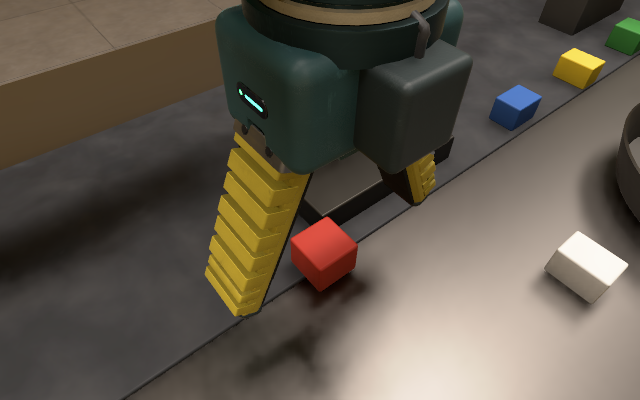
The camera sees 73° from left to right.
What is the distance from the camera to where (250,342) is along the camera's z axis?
27.6 centimetres

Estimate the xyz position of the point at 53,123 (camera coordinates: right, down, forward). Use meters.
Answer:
(-0.263, -0.075, 0.424)

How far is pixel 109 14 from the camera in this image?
221.6 centimetres

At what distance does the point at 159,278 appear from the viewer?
302 millimetres

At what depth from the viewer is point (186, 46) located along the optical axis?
1.741 ft

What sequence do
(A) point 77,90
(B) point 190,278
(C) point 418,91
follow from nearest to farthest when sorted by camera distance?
(C) point 418,91 → (B) point 190,278 → (A) point 77,90

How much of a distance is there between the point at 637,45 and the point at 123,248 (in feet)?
1.970

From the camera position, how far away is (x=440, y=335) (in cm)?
28.1

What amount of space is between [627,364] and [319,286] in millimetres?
200

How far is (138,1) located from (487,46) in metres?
2.324

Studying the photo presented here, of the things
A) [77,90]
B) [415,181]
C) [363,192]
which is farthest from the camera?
[77,90]

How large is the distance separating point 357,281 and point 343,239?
3.6 centimetres

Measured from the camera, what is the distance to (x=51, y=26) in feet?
6.950

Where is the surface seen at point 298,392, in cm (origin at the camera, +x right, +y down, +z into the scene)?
(-1.3, 11.4, 25.6)

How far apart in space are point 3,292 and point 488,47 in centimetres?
54.8

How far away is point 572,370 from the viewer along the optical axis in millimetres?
267

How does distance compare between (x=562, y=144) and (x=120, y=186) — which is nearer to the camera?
(x=120, y=186)

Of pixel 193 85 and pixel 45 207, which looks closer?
pixel 45 207

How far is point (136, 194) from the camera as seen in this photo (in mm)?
356

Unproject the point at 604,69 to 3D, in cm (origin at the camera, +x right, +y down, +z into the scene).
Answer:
(33.2, -15.2, 50.2)

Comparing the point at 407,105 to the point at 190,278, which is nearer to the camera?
the point at 407,105

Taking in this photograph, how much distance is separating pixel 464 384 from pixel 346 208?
0.141 meters

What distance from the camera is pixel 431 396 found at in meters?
0.255
